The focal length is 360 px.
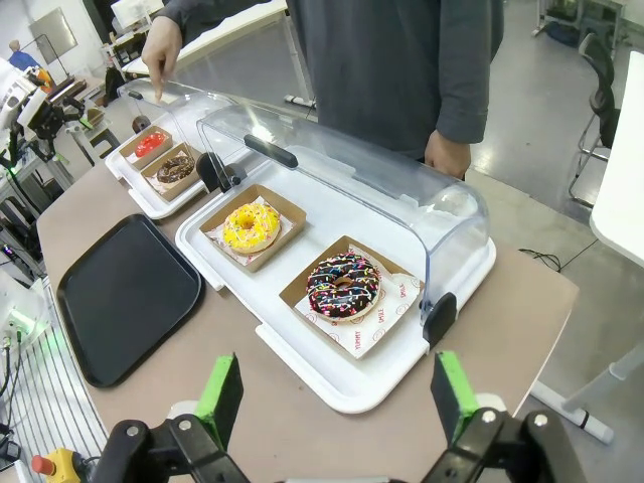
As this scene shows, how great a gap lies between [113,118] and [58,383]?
3330mm

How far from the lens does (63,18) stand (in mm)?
3290

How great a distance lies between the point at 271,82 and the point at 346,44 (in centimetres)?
265.5

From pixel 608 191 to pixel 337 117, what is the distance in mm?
535

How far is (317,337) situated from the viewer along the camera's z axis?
1.462 feet

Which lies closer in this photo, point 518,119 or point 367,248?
point 367,248

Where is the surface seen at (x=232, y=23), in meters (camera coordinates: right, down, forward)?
(-0.473, -1.185, 1.621)

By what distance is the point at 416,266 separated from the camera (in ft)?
1.578

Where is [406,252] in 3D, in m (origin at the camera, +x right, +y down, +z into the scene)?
(0.116, 0.005, 0.499)

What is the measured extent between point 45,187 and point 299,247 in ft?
8.042

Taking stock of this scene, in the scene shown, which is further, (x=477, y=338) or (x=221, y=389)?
(x=477, y=338)

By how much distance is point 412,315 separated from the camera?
437mm

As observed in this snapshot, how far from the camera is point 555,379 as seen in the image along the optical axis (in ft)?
3.330

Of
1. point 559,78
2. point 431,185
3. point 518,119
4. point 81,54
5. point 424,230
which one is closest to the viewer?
point 424,230

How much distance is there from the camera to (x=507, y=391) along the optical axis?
355 millimetres

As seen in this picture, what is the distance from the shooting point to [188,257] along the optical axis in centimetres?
56.5

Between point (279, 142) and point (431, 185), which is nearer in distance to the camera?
point (431, 185)

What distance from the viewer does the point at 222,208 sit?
0.617m

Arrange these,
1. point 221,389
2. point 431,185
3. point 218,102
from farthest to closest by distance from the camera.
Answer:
1. point 218,102
2. point 431,185
3. point 221,389

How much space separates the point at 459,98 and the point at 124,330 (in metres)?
0.654

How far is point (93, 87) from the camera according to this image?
72.30 inches

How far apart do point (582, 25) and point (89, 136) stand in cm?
437.3

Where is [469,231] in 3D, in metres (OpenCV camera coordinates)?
(0.150, -0.017, 0.352)
